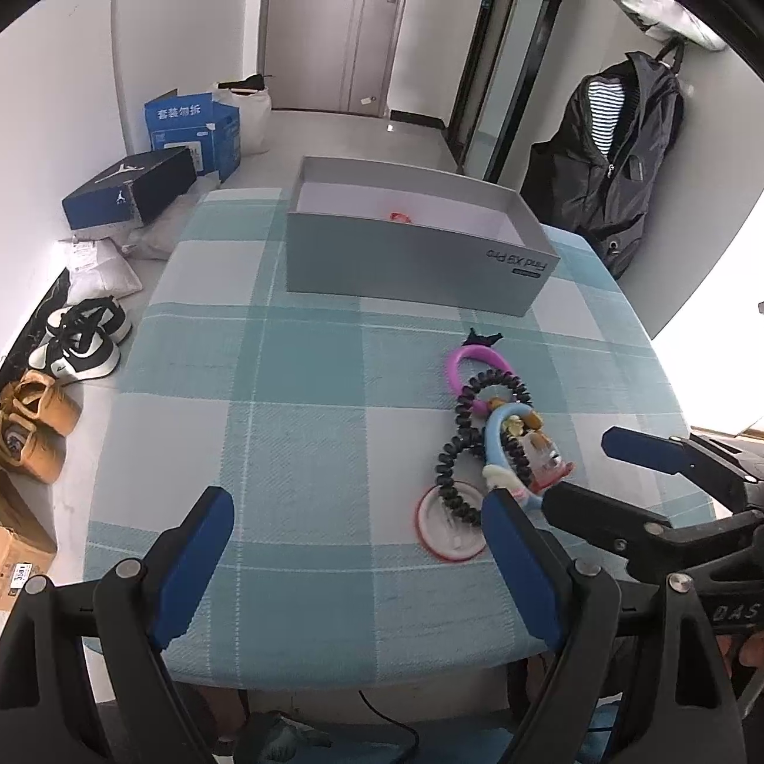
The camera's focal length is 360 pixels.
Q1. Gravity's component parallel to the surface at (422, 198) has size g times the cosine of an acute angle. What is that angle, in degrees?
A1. about 7 degrees

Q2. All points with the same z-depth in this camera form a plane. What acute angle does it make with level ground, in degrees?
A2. about 35 degrees

